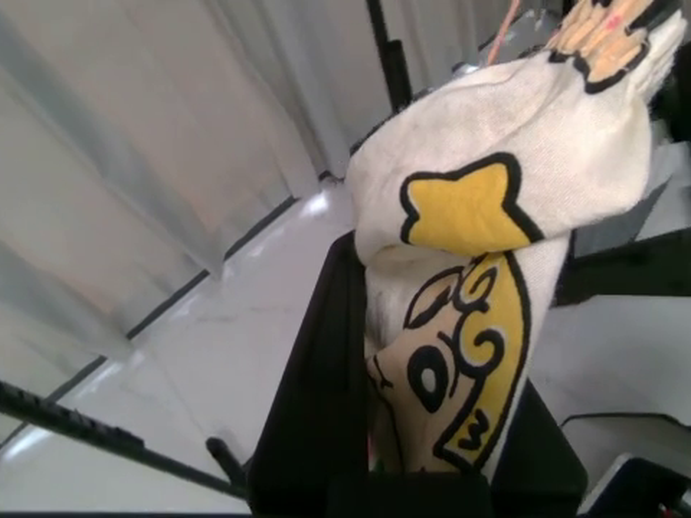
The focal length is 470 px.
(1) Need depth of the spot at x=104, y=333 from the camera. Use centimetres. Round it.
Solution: Somewhere near 138 centimetres.
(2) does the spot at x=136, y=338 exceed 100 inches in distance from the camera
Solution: no
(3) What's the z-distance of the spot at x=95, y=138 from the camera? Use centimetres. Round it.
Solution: About 116 centimetres from the camera.
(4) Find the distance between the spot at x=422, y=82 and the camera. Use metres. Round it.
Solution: Around 1.73 metres.
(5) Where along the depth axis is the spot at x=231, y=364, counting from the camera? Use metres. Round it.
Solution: Looks like 1.35 metres.
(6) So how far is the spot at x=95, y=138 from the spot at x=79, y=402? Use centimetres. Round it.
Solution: They're about 80 centimetres apart.
